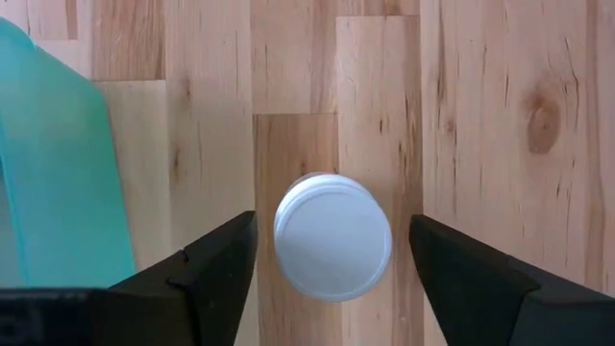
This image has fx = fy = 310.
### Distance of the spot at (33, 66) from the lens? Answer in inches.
4.5 inches

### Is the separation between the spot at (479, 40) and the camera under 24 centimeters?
yep

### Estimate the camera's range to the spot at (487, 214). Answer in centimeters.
16.8 centimeters

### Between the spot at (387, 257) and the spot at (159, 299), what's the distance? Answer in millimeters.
66 millimeters

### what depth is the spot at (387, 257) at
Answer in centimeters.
9.5 centimeters

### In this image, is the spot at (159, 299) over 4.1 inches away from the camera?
nope

